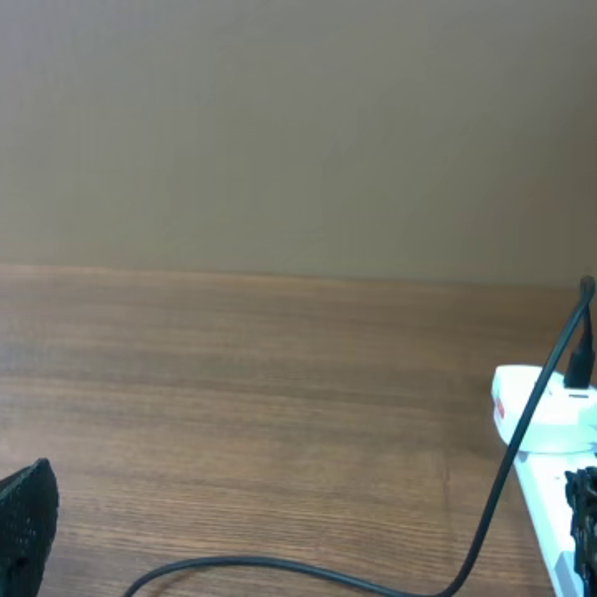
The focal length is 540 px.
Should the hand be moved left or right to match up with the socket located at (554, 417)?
right
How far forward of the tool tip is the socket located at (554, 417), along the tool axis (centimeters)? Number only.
20.1
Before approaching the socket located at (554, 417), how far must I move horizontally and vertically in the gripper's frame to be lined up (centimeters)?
14.7 to the right / 13.4 down
